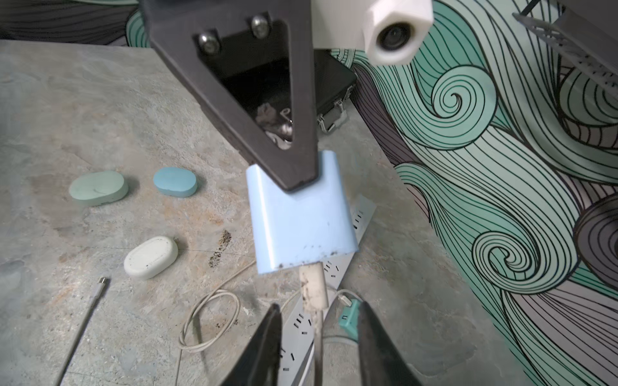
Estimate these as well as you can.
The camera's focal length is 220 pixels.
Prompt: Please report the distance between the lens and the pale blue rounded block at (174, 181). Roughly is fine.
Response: 36 centimetres

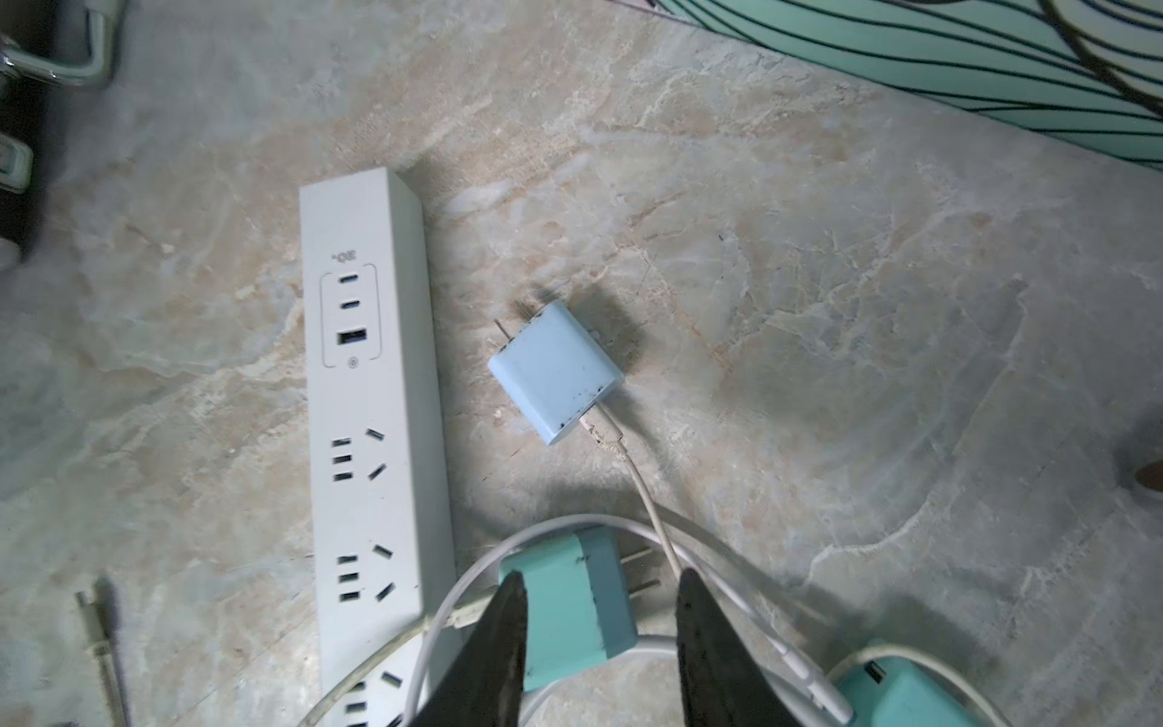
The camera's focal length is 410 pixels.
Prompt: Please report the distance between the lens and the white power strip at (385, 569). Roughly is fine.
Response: 16 centimetres

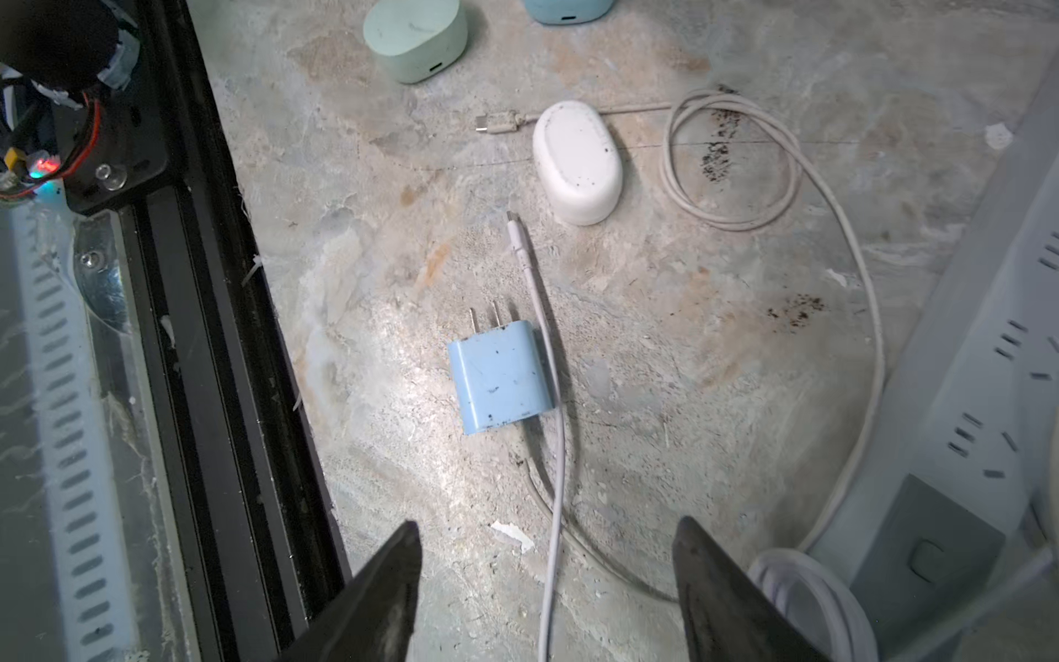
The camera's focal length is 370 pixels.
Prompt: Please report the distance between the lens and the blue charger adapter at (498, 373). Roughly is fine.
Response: 18 centimetres

